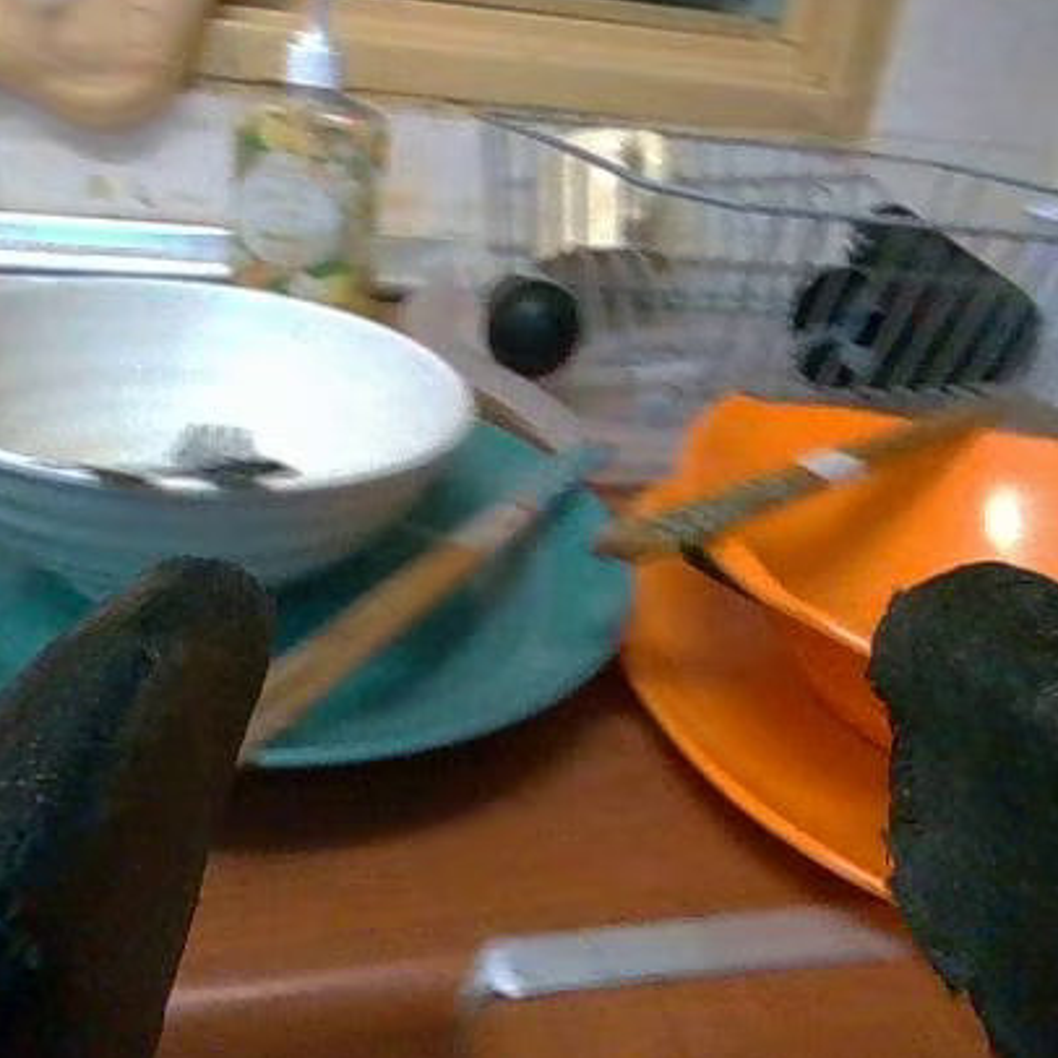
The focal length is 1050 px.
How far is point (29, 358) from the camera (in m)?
0.335
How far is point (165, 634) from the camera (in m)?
0.081
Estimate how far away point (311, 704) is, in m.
0.230
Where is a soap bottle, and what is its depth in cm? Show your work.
Pixel: (306, 147)
Opposite edges: (239, 133), (387, 148)
Size in the image = √((387 − 239)² + (148 − 133)²) = 149 px
True size ≈ 7.8 cm
Depth = focal length × true size / size in the image = 1050 × 7.8 / 149 = 55.0 cm
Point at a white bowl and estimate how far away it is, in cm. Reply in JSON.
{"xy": [6, 381], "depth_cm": 32.7}
